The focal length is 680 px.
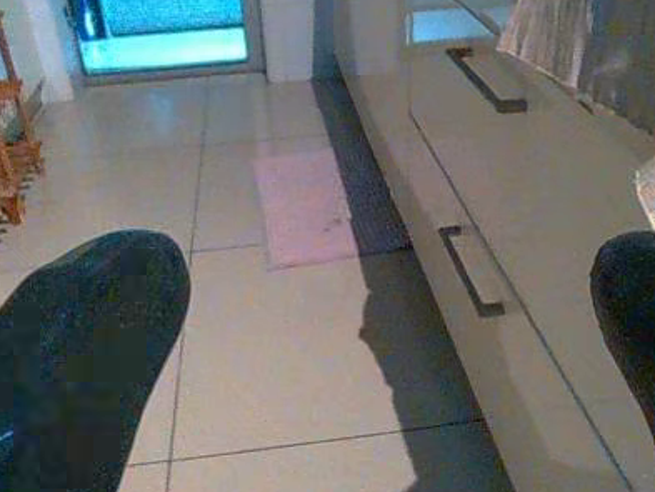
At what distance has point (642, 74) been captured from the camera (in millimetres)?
400

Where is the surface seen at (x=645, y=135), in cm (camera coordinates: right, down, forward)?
(21.7, -7.5, 45.4)

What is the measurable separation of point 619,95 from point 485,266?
1.421 ft

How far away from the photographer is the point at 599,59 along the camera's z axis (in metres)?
0.45

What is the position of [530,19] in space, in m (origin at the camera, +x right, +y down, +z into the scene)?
(0.161, -0.179, 0.523)

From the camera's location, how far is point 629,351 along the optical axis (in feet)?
0.30

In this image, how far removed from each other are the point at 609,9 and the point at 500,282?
413mm

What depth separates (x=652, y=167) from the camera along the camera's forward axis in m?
0.29

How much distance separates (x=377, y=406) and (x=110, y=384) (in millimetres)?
1036

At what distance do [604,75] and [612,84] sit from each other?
11 millimetres

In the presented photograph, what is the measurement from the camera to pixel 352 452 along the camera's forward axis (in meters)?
1.02

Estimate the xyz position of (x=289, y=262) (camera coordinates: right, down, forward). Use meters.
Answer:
(-0.076, 0.032, 1.395)

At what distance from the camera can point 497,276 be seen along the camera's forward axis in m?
0.80

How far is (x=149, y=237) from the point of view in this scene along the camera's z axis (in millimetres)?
95

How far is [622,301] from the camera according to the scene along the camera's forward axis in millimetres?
94

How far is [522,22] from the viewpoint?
0.53m

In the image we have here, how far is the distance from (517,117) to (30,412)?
2.165 ft
